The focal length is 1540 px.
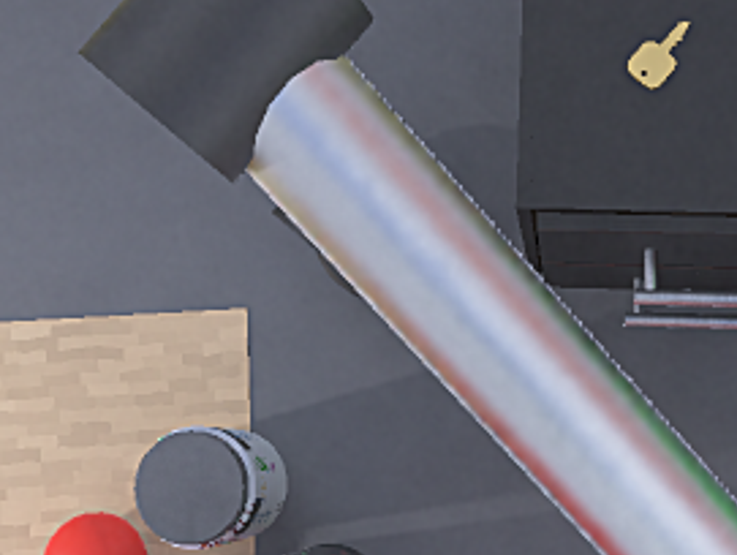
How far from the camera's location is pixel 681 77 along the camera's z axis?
91.0 cm

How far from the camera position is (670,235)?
917 mm

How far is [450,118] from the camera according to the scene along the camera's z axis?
1.265 metres

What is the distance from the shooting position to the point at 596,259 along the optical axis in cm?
104.5

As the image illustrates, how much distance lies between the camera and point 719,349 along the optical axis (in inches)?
47.83

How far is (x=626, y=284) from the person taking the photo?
1183mm

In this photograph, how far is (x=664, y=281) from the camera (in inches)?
45.42

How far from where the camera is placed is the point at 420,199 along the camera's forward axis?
2.137ft
